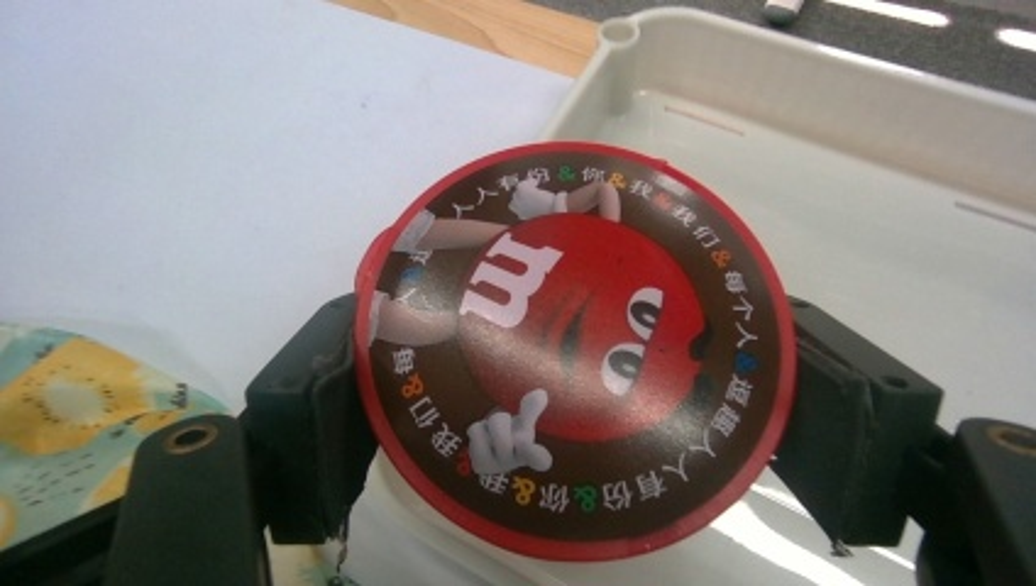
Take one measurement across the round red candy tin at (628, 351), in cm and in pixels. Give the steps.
Physical size ≈ 6.4 cm
Edge pixels: (357, 351), (792, 351)
Size in pixels = 792 − 357 = 435 px
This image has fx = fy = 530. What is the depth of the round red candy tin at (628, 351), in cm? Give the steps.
Distance from the camera = focal length × physical size / size in pixels = 530 × 6.4 / 435 = 7.8 cm
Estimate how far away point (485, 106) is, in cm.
24.5
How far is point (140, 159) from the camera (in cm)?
24.7
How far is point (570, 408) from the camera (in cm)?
7.6
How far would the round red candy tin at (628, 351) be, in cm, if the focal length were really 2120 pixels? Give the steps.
Distance from the camera = focal length × physical size / size in pixels = 2120 × 6.4 / 435 = 31.2 cm
